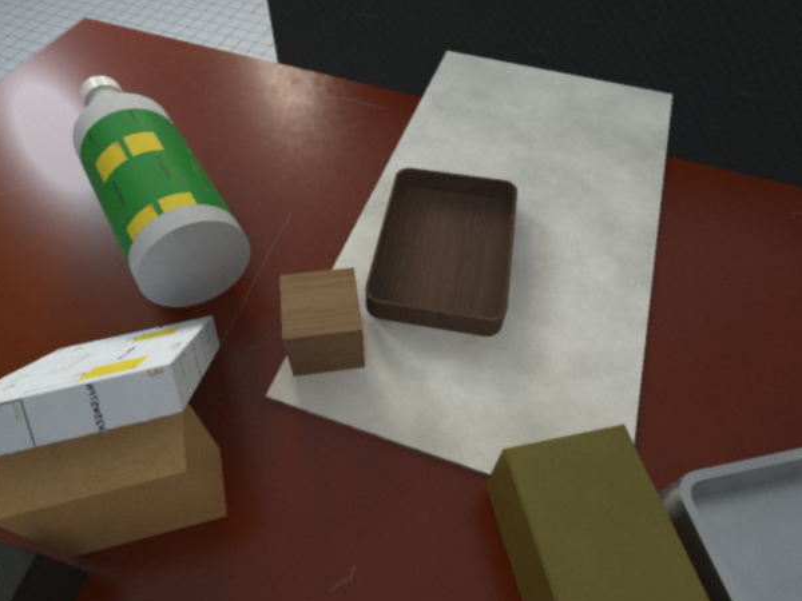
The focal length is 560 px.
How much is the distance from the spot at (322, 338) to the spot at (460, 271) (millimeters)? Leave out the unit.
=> 117
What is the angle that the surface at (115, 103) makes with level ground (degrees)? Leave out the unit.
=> 5
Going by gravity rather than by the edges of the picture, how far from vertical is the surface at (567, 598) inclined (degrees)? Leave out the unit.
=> 90
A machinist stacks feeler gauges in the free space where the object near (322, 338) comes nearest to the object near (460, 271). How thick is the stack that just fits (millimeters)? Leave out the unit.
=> 6
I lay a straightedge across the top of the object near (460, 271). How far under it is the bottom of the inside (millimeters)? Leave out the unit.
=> 17
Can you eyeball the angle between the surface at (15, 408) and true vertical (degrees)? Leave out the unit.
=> 48
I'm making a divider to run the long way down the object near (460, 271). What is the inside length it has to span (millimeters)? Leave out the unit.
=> 117
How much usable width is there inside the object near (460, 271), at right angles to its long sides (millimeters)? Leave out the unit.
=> 83
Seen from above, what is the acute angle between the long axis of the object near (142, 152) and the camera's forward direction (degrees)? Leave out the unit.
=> 35
